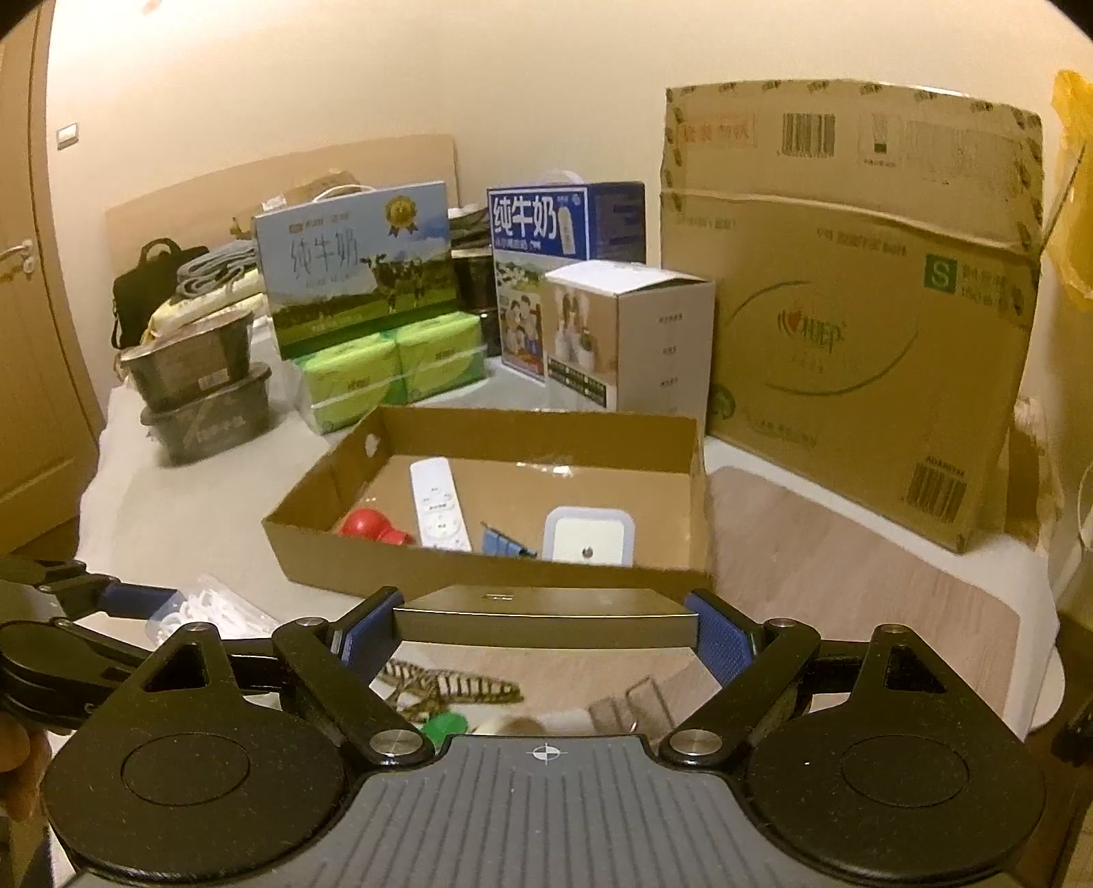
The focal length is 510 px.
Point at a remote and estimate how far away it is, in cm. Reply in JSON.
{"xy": [442, 529], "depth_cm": 41.9}
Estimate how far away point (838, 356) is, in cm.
39.7
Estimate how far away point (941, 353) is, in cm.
31.4
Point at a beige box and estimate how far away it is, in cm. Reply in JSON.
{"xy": [628, 331], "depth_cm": 43.9}
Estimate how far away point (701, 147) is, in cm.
42.4
